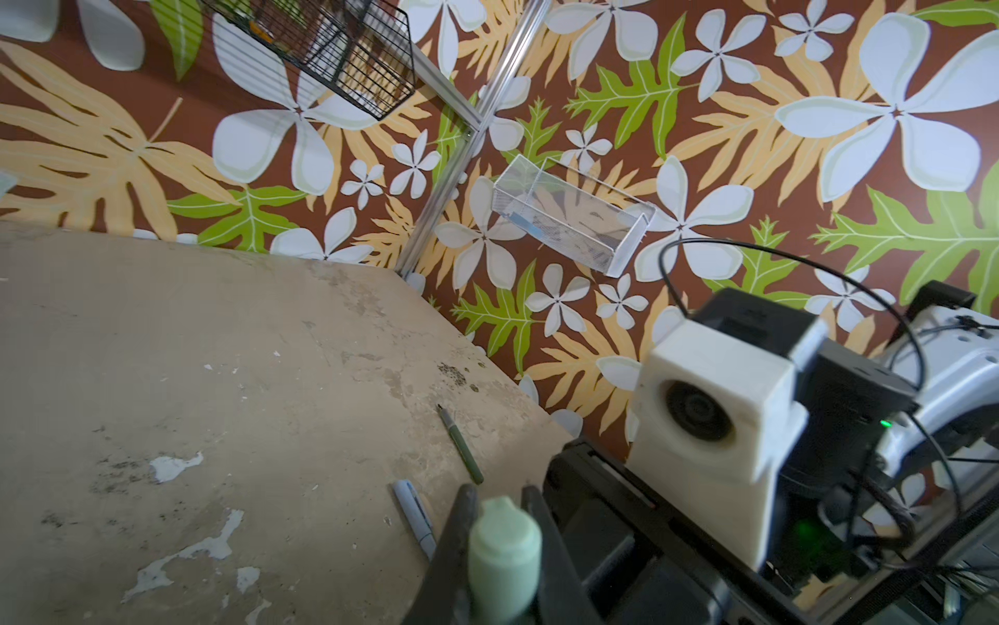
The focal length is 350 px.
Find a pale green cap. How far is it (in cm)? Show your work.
Location: (503, 545)
Opposite edges: (467, 560), (540, 560)
Size in the image = 540 - 467 = 73 px
Physical size: about 1.3 cm
Distance = focal length * physical size / size in the image = 350 * 1.3 / 73 = 6.2 cm
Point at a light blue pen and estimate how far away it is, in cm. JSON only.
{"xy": [414, 511], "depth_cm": 33.1}
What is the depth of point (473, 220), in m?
0.854
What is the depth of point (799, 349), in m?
0.091
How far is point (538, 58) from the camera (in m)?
0.778
